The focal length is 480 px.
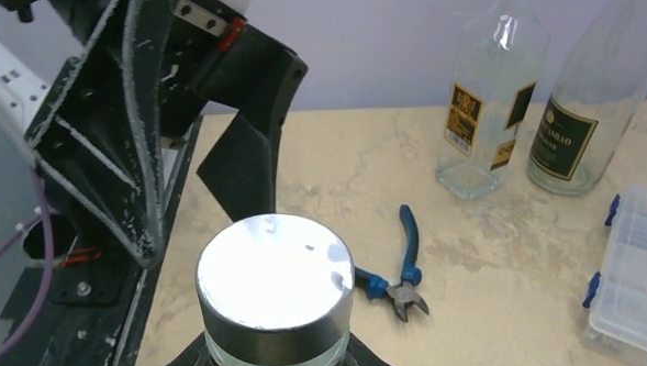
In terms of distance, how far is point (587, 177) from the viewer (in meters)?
0.555

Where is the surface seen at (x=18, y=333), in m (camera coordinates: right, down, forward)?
(-0.289, 0.142, 0.418)

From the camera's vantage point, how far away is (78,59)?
20.3 cm

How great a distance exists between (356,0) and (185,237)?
15.10 inches

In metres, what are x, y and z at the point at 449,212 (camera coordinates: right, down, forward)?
(0.144, 0.035, 0.561)

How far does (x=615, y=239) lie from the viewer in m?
0.473

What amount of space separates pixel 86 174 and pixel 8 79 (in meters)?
0.294

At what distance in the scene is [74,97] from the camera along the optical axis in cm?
20.6

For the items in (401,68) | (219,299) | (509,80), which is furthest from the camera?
(401,68)

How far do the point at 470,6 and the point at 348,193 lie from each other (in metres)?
0.306

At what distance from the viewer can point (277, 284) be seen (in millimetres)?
92

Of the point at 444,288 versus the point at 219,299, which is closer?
the point at 219,299

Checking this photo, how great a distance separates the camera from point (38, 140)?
210mm

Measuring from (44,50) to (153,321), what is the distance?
18.88 inches

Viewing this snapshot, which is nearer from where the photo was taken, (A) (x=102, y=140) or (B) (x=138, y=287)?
(A) (x=102, y=140)

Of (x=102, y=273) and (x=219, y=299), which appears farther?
(x=102, y=273)

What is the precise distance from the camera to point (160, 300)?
0.471m

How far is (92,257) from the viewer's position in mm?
497

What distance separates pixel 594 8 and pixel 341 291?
0.726m

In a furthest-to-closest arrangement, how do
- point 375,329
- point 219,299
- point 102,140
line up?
point 375,329
point 102,140
point 219,299

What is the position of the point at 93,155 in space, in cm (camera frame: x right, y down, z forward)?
(-10.6, -1.3, 21.4)

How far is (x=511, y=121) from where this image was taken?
51.0 centimetres

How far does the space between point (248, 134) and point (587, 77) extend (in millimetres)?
373
